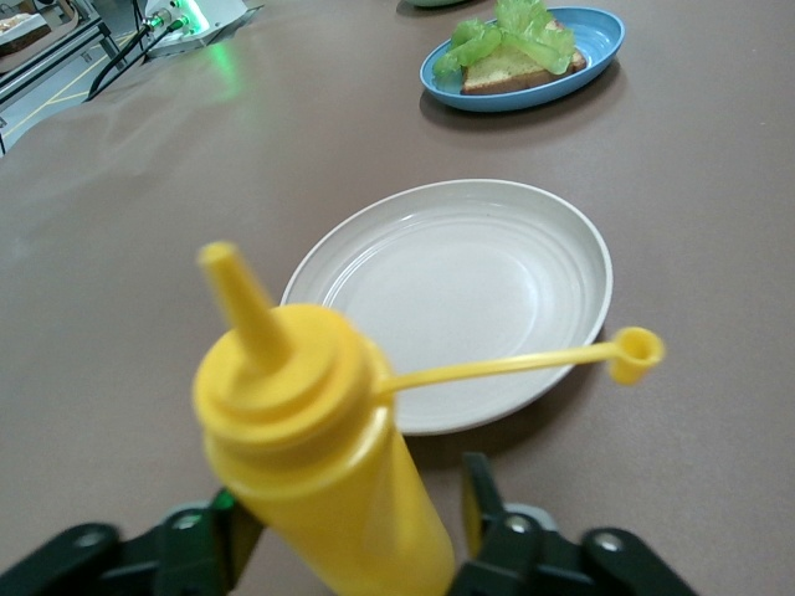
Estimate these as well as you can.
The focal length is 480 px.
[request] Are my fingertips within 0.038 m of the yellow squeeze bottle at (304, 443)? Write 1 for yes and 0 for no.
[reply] 0
